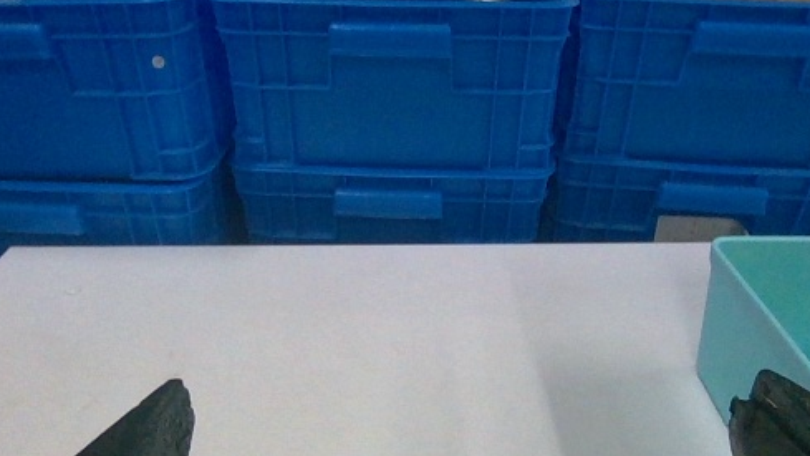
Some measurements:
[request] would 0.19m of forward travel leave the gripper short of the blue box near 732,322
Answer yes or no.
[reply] yes
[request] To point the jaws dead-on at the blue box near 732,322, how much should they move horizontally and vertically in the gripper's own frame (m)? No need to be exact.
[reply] right by 0.19, down by 0.18
